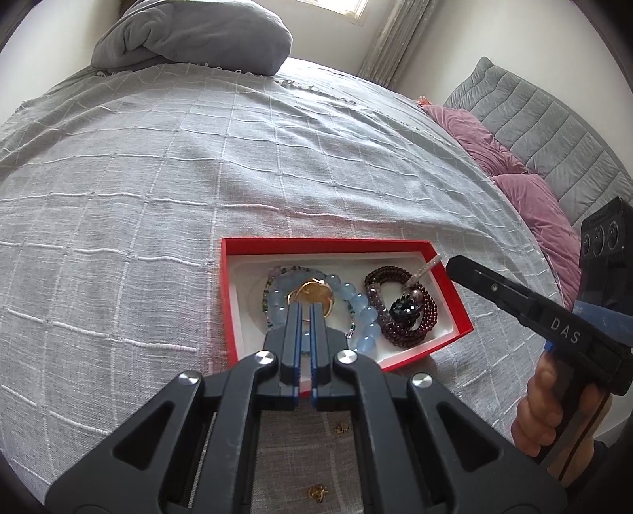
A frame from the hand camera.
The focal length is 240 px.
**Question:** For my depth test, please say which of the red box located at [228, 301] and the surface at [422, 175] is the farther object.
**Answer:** The surface at [422, 175]

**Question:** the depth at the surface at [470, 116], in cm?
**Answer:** ~104.8 cm

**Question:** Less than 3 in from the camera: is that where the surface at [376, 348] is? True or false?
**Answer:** False

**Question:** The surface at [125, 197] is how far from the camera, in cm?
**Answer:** ~18.7 cm

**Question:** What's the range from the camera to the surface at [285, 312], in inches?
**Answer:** ~5.4 in

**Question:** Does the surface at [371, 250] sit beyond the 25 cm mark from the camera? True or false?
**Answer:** False

